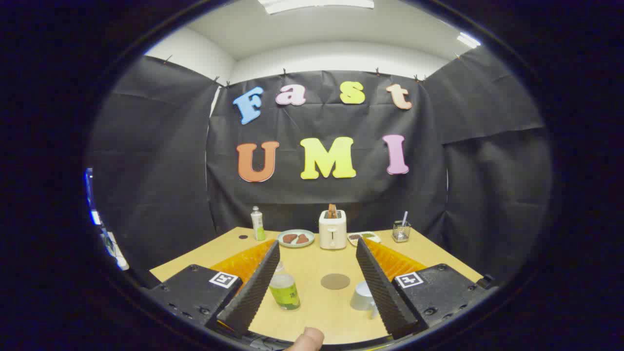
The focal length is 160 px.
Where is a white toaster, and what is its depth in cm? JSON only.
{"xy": [332, 229], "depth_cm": 66.9}
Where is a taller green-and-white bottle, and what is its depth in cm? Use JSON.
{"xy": [257, 224], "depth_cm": 74.5}
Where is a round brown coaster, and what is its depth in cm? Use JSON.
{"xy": [335, 281], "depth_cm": 41.1}
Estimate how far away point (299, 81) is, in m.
1.03
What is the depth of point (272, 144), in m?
1.01
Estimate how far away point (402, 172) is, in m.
0.93
